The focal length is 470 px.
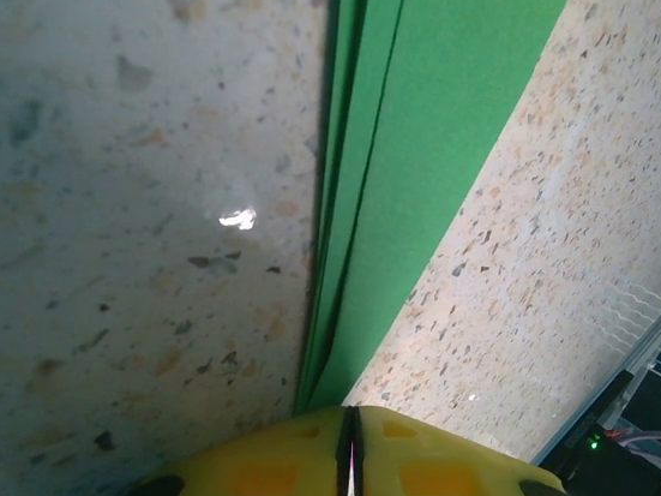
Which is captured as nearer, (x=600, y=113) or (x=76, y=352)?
(x=76, y=352)

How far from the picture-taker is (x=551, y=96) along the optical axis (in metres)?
0.090

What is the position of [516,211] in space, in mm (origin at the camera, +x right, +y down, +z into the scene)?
(42, -8, 105)

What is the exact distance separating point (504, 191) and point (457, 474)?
0.056 meters

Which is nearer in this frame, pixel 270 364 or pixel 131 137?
pixel 131 137

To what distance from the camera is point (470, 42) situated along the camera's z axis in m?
0.065

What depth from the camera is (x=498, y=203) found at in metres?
0.097

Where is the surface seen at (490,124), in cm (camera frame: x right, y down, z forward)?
(2.7, -2.1, 7.8)

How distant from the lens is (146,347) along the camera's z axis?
0.055 meters

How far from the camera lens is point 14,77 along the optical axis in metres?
0.035

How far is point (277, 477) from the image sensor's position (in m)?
0.064

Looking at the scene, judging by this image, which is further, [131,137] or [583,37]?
[583,37]

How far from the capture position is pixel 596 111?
4.26 inches

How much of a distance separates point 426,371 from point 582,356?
0.591ft

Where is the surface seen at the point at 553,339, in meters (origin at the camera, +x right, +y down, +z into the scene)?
(0.091, 0.037, 0.186)

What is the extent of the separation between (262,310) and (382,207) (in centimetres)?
2.3

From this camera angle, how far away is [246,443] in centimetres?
7.2

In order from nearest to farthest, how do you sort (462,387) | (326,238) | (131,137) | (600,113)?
(131,137) < (326,238) < (600,113) < (462,387)

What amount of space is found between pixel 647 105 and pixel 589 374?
0.221 meters

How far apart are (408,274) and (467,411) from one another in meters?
0.091

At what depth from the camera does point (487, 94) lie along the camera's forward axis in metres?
0.073

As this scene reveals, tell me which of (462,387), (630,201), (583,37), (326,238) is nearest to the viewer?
(326,238)
